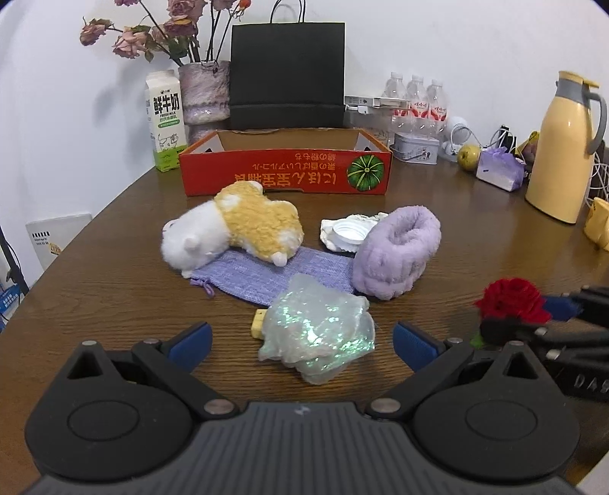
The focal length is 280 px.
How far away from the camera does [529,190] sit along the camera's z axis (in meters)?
0.460

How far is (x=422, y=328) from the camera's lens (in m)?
0.206

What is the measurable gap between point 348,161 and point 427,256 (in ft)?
0.781

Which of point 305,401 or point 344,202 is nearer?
point 305,401

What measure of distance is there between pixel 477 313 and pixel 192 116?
0.638 meters

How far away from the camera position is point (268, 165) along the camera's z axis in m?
0.403

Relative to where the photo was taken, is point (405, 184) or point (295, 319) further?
point (405, 184)

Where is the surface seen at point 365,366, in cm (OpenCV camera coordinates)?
(4.2, 7.6, 17.9)

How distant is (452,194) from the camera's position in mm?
459

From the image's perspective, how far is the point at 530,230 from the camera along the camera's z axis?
35.9 centimetres

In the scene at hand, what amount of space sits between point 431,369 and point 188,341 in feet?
0.312

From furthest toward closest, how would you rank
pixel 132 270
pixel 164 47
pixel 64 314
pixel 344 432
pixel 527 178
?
pixel 527 178
pixel 164 47
pixel 132 270
pixel 64 314
pixel 344 432

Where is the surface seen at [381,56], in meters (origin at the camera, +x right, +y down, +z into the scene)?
(0.207, -0.523, 0.598)

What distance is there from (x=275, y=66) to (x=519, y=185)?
0.622 m

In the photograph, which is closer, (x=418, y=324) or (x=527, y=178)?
(x=418, y=324)

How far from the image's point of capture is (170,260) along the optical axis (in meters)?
0.239

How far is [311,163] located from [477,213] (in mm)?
280

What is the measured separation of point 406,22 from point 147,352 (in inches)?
34.02

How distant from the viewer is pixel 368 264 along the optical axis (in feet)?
0.694

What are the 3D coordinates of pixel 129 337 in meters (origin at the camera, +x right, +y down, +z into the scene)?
(-0.140, 0.067, 0.191)

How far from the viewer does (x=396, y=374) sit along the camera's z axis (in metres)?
0.173

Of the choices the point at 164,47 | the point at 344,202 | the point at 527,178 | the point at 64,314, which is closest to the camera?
the point at 64,314

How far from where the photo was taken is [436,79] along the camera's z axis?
0.626 m
